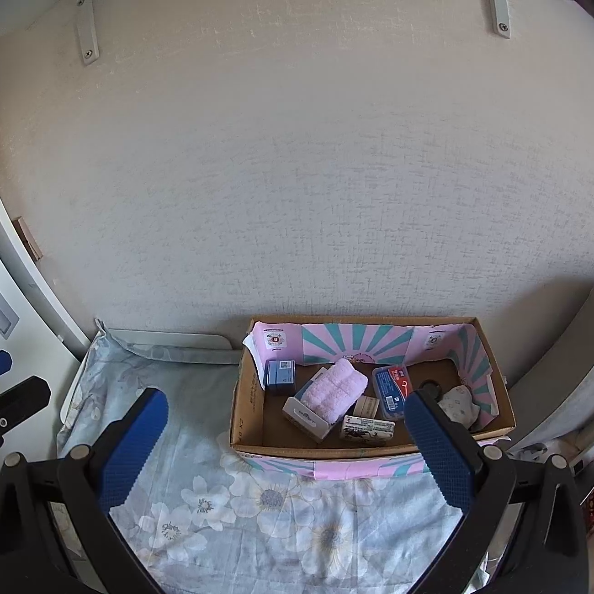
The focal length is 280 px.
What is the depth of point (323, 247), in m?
0.296
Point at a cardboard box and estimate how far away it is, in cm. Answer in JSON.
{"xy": [247, 411], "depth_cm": 29.0}
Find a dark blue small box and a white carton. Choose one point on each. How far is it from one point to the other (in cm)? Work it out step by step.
Dark blue small box: pixel (280, 376), depth ~ 35.6 cm
White carton: pixel (366, 428), depth ~ 29.0 cm
Offset in the image plane ~ 11.0 cm
Depth offset = 35.6 - 29.0 = 6.6 cm
Distance = sqrt(offset in the image plane**2 + depth offset**2) = sqrt(11.0**2 + 6.6**2) = 12.8 cm
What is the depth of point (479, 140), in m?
0.181
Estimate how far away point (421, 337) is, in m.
0.347
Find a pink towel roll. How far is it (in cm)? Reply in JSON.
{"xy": [336, 388], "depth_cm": 32.0}
